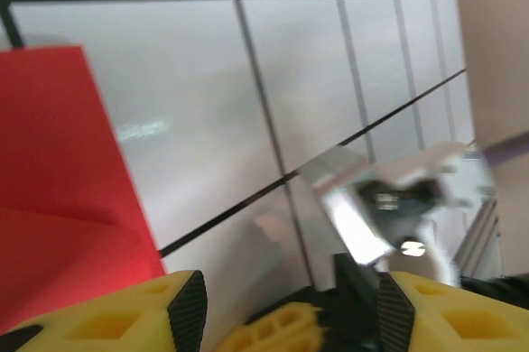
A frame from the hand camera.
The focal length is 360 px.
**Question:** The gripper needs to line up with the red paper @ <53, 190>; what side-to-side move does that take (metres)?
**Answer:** 0.08 metres to the left

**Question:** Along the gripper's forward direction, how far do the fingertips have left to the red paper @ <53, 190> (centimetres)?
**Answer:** 3 centimetres

